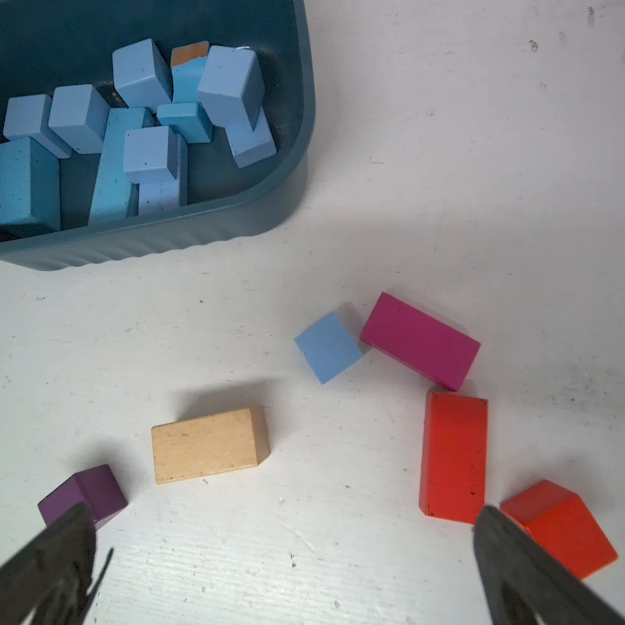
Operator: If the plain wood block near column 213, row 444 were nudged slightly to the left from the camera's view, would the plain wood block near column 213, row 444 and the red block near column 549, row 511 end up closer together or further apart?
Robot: Further apart
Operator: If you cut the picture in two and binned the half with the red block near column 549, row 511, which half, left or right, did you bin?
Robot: Right
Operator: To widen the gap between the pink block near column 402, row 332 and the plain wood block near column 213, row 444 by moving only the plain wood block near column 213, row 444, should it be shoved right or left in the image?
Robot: Left
